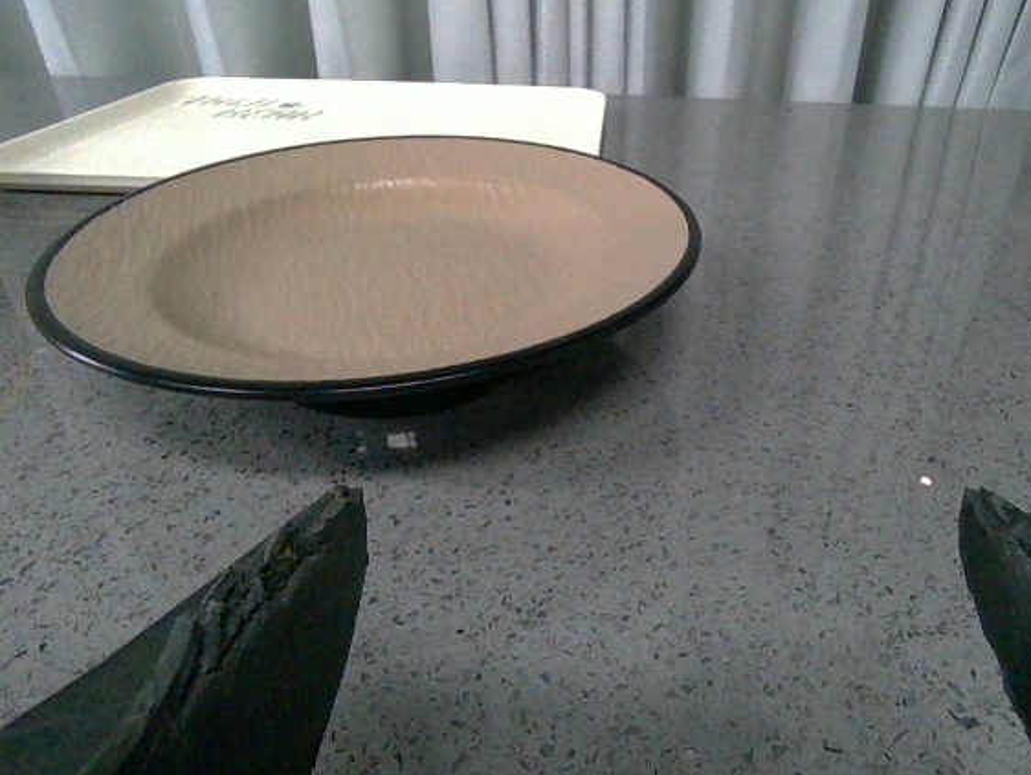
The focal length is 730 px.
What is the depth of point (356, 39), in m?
0.69
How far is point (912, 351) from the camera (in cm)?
29.0
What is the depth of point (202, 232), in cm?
28.1
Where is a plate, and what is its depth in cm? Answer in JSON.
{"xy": [369, 254], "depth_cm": 30.7}
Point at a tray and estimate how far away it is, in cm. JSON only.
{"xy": [303, 123], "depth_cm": 57.3}
